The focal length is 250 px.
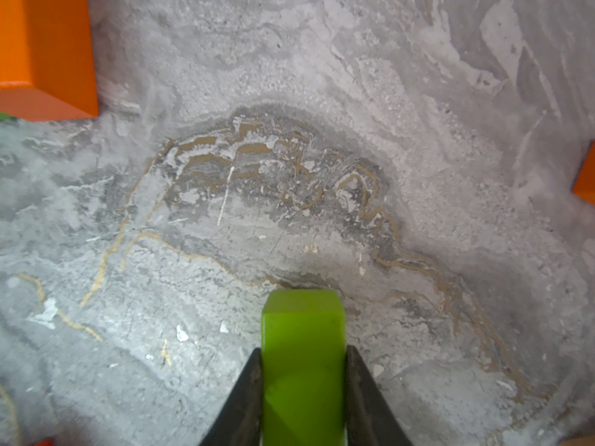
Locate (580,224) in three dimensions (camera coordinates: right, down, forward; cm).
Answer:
(14.4, 0.1, 12.2)

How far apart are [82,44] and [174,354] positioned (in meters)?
0.131

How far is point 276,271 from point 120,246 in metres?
0.071

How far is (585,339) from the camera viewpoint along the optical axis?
12.5cm

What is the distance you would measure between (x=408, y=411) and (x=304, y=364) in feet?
0.263

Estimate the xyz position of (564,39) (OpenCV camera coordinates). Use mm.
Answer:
(132, -84, 117)

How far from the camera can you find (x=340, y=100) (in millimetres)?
116

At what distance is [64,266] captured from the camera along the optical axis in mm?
116

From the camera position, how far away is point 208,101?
0.376 feet

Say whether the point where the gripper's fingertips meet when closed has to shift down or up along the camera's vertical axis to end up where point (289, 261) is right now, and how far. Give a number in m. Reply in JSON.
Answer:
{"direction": "up", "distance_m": 0.033}

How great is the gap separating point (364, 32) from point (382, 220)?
0.083 m

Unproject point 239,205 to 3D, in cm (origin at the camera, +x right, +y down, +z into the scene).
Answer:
(-2.7, -0.8, 11.7)

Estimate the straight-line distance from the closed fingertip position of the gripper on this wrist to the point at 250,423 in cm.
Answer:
3.1

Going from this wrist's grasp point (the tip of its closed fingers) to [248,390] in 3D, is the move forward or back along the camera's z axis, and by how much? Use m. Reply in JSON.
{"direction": "back", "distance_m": 0.022}

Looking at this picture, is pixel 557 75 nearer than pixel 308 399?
No

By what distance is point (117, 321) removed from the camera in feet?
0.387

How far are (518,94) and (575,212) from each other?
0.207 feet

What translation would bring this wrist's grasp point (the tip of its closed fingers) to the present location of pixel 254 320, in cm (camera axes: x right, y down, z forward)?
(-2.4, -0.6, 2.4)

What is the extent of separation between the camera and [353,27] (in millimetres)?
115

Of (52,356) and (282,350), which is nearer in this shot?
(282,350)

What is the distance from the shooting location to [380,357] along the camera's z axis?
122 millimetres

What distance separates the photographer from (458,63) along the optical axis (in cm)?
11.7

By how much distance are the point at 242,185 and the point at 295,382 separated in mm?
78

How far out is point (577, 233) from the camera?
12.2 cm

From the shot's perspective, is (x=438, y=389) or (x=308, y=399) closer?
(x=308, y=399)
